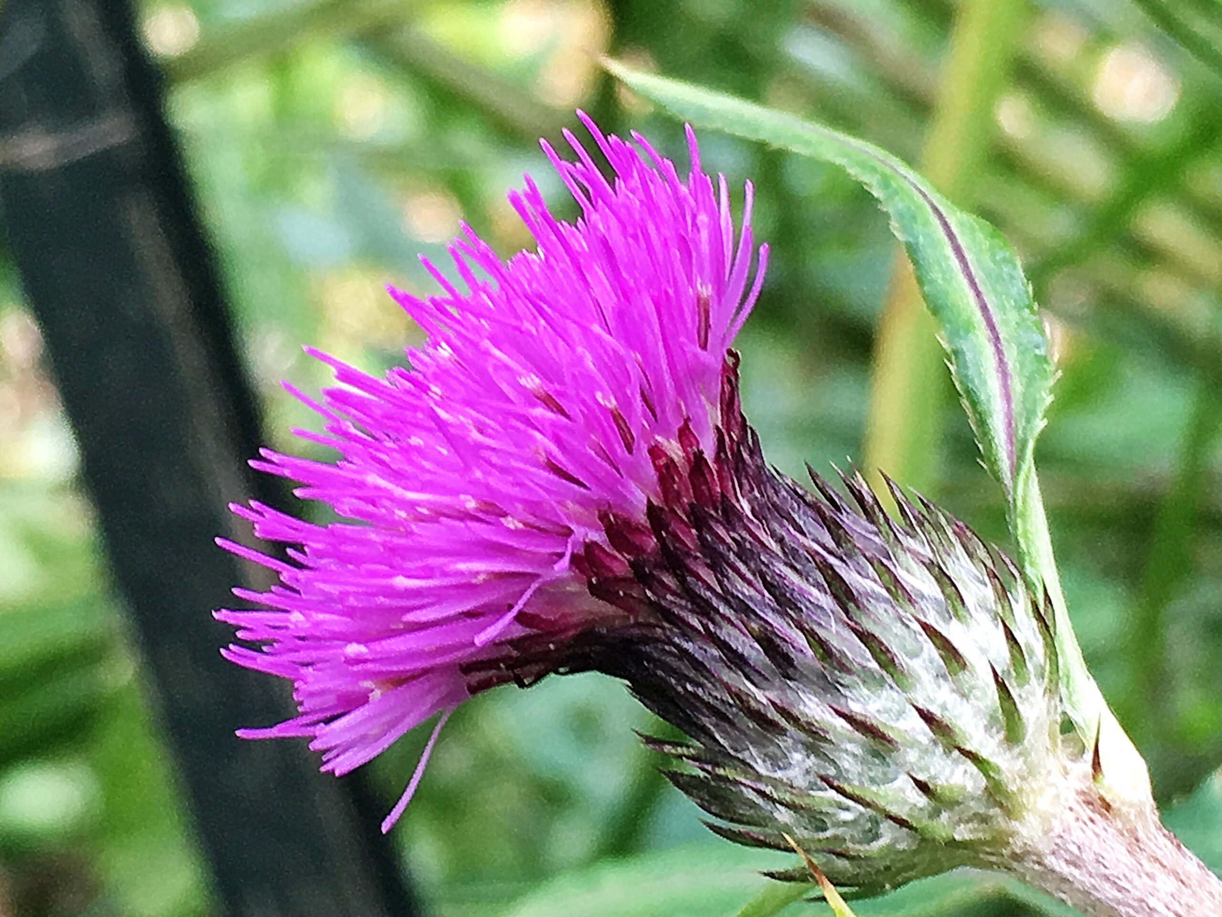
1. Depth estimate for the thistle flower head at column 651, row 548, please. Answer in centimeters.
I'd estimate 7.7 centimeters.
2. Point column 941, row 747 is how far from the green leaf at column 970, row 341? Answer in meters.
0.016 meters or so.
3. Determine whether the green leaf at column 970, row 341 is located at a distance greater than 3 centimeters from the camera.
Yes.
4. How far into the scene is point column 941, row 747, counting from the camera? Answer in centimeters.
Point column 941, row 747 sits about 7.1 centimeters away.
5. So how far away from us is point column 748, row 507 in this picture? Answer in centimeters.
Roughly 7.9 centimeters from the viewpoint.
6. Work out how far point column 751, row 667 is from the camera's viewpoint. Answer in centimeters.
About 7.6 centimeters from the camera.
